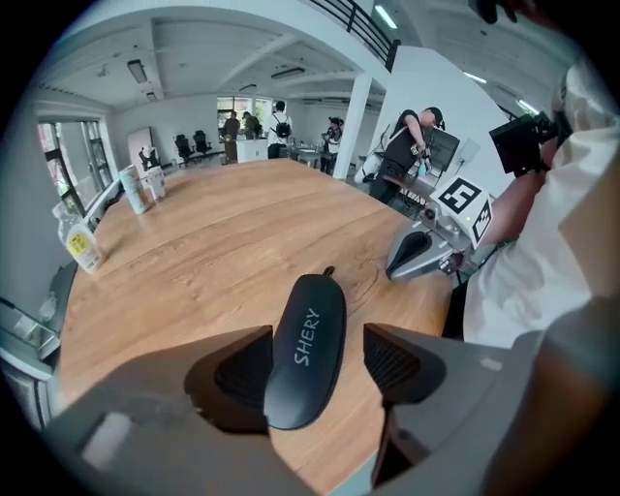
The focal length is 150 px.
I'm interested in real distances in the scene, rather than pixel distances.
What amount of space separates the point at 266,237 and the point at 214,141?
4.93 m

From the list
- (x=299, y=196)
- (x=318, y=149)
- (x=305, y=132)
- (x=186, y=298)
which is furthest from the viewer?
(x=305, y=132)

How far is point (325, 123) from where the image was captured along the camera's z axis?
3.94m

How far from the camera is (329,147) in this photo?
2.96m

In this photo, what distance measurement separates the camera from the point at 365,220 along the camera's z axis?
15.63 inches

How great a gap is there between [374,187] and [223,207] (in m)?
1.50

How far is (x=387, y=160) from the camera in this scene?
1339 millimetres

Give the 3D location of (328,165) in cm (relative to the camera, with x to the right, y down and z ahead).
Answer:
(33.3, -199.5, 306.4)

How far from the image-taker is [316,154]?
8.300 feet

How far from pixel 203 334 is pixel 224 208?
29.7 cm

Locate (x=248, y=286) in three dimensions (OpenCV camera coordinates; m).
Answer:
(-0.098, 0.051, 0.204)

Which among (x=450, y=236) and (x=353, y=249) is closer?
(x=450, y=236)

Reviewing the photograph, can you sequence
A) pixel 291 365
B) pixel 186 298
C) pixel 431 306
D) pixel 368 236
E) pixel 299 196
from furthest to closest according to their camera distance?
pixel 299 196, pixel 368 236, pixel 431 306, pixel 186 298, pixel 291 365

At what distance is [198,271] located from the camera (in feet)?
0.66

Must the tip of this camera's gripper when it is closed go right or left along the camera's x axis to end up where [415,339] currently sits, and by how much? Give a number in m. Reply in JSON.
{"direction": "right", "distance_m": 0.039}

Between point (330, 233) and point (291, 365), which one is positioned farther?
point (330, 233)

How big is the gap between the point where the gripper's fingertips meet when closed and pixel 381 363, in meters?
0.05

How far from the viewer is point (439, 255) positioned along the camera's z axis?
17.3cm

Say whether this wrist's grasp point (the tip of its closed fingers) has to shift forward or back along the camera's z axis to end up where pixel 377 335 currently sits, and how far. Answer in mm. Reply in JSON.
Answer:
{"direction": "back", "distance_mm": 37}

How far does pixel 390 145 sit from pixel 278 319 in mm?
1826

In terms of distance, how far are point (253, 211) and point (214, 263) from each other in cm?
16.7

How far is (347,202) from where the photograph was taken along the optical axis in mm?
454

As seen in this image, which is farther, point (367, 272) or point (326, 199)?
point (326, 199)

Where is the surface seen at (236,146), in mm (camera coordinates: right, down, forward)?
(-1811, -2469, 2765)

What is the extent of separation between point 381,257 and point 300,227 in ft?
0.61

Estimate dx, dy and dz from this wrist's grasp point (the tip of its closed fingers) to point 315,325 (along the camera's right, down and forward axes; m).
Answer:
(-0.007, 0.005, 0.001)

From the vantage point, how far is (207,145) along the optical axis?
3.01m
